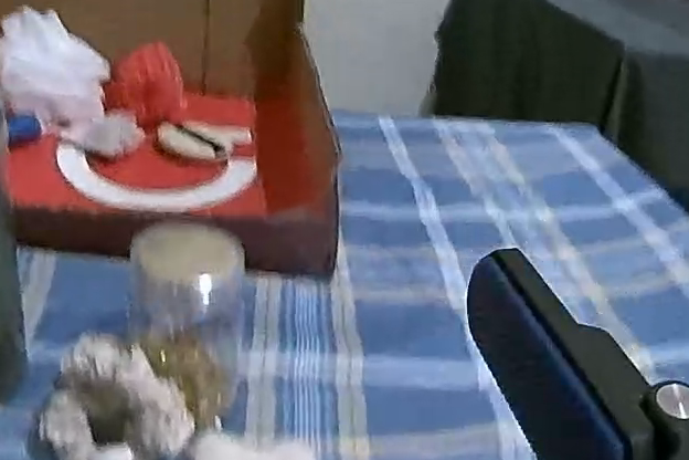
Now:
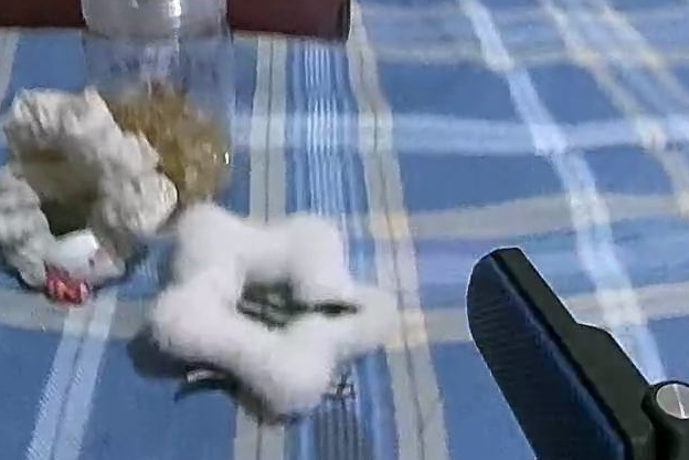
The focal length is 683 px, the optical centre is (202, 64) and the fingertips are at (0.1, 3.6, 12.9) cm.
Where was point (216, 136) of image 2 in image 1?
[227, 376]
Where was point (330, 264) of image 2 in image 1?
out of view
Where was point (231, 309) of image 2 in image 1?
out of view
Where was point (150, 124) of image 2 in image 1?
[176, 366]
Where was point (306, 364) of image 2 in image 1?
out of view
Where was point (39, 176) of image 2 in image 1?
[87, 401]
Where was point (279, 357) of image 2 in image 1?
out of view
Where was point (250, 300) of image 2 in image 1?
out of view
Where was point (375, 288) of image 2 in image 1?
out of view
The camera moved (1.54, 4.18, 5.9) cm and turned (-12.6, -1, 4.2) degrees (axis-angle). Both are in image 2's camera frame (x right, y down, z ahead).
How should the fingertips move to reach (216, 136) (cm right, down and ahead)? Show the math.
Same point in image 1: (227, 376)
Lens distortion: too large to triangulate
Depth ≈ 20.1 cm
Right of the camera = (x − centre x) × depth / focal length = (216 − 202) × 20.1 / 683 = 0.4 cm
Down from the camera = (y − centre y) × depth / focal length = (136 − 64) × 20.1 / 683 = 2.1 cm
From the fingertips = (right, down, depth) − fingertips = (0.4, 2.1, 20.1) − (0.1, 3.6, 12.9) = (0.3, -1.5, 7.2) cm
Between the fingers? no
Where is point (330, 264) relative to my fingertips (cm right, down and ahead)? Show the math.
Same point in image 1: out of view, so can't triangulate
Depth ≈ 17.5 cm
Right of the camera ≈ 3.4 cm
Down from the camera ≈ 5.4 cm
From the fingertips = (right, down, depth) − fingertips = (3.4, 5.4, 17.5) − (0.1, 3.6, 12.9) = (3.3, 1.8, 4.6) cm
Between the fingers? no
